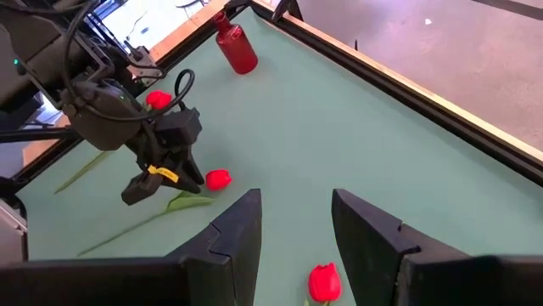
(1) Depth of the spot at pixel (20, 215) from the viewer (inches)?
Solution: 24.4 inches.
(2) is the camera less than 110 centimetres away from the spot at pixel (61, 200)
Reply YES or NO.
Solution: YES.
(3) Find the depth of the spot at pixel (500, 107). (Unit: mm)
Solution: 1249 millimetres.
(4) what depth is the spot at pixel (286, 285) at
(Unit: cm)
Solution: 37.5 centimetres.
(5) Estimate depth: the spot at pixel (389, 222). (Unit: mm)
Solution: 76 millimetres.
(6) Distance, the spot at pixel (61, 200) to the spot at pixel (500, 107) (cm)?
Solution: 166.3 centimetres.
